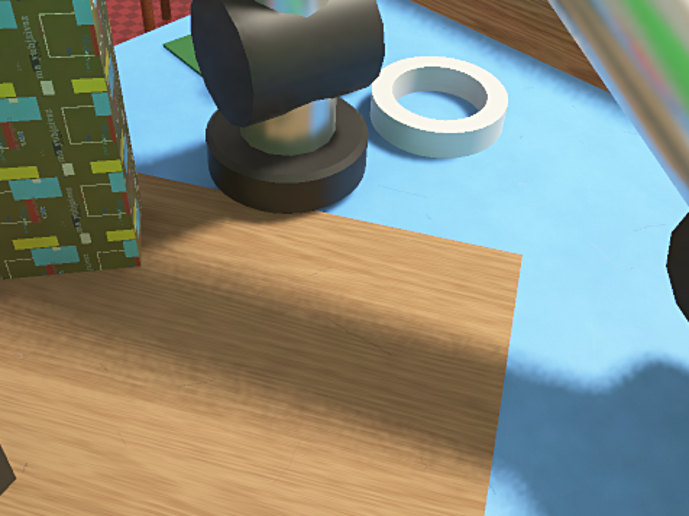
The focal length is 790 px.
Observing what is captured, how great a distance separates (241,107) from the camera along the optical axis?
1.601 ft

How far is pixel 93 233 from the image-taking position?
1.560 feet

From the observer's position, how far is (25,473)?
0.401 m

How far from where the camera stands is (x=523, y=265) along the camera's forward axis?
521 mm

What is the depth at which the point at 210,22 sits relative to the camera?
47.9 cm

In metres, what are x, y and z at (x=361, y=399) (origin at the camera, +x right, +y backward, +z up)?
(0.009, -0.439, -0.078)

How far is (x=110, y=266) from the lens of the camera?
497mm

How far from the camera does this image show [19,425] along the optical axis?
16.52 inches

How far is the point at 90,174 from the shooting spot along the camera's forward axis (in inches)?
17.48

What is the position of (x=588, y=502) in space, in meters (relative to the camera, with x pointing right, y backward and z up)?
(0.124, -0.405, -0.124)

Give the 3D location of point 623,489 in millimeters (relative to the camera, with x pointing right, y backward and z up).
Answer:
(143, -411, -119)

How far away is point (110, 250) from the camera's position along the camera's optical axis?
1.601ft
